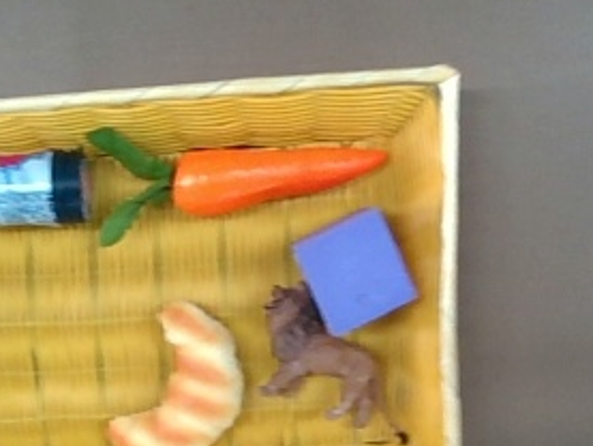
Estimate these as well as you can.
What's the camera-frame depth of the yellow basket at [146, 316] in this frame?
57.6 centimeters
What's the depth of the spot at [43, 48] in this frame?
56.7 centimeters
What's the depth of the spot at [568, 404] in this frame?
59.2 centimeters
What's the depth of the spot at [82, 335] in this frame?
57.5 centimeters
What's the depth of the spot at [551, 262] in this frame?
58.6 centimeters
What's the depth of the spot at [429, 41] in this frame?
57.5 centimeters
